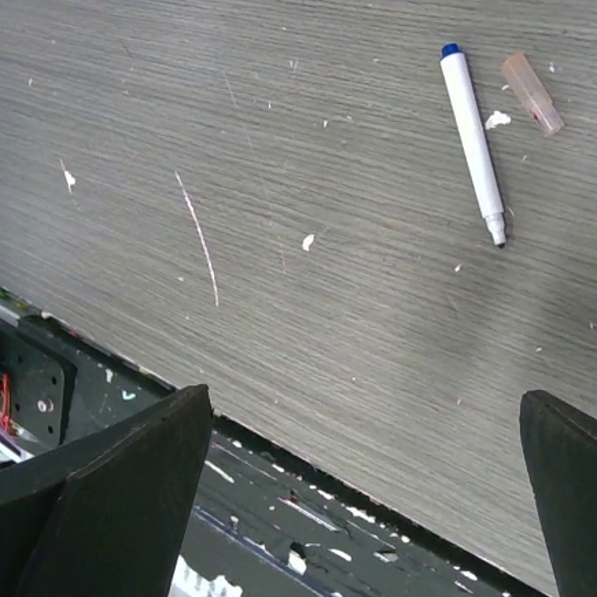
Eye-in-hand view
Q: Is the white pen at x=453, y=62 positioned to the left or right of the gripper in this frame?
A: right
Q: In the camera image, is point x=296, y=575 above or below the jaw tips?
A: below
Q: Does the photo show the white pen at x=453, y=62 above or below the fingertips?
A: above
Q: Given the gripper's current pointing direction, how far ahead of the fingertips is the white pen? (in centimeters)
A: approximately 14 centimetres
